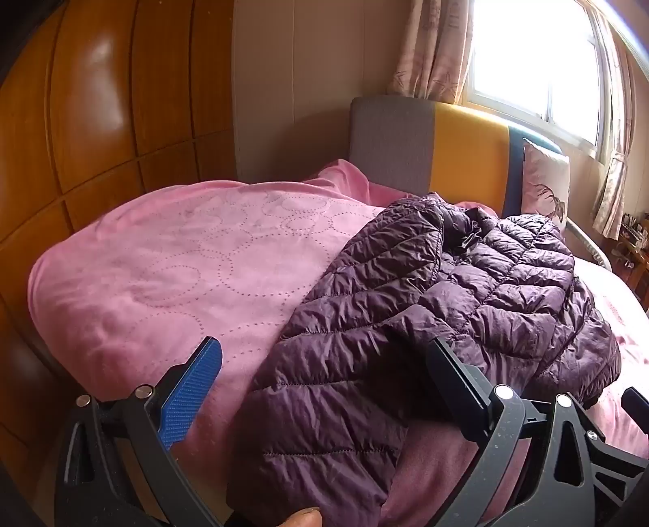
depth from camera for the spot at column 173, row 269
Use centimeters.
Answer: 35.3 centimeters.
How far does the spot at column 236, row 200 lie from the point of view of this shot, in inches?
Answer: 22.6 inches.
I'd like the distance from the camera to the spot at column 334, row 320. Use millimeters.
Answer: 243 millimeters.
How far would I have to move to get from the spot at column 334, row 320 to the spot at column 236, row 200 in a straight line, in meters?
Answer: 0.459 meters.
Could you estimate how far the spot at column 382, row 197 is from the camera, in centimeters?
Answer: 101.4 centimeters.
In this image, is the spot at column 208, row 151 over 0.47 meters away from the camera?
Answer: Yes.
